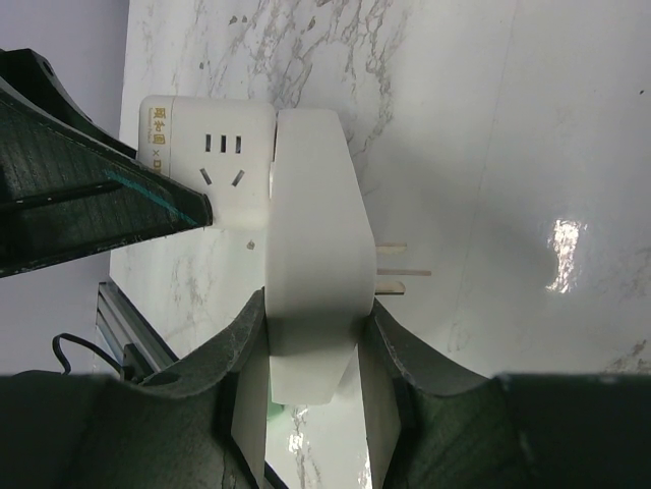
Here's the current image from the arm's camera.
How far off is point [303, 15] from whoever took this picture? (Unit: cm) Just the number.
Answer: 24.6
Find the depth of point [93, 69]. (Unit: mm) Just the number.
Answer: 590
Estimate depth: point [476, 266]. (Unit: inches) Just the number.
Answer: 6.1
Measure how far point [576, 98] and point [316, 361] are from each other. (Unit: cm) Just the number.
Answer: 12.3
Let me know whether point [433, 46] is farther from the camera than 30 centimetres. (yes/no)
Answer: no
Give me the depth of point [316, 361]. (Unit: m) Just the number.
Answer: 0.138
